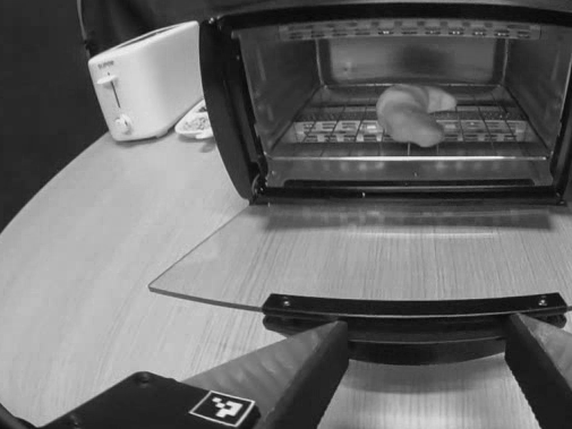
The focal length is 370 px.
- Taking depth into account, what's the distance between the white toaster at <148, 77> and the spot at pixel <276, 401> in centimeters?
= 49.5
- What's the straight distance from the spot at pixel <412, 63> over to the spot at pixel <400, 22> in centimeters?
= 22.8
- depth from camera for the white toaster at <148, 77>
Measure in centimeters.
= 46.2
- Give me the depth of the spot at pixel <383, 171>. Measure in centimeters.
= 28.3
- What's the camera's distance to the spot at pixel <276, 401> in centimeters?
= 9.7
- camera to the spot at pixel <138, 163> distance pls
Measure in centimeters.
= 47.1
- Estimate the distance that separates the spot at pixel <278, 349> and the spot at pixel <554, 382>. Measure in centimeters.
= 9.5
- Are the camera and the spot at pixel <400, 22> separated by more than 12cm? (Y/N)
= Y
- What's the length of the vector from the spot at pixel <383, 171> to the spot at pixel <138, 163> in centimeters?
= 34.6
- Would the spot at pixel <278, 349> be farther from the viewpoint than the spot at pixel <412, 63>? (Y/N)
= N
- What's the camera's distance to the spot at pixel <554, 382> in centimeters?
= 7.5
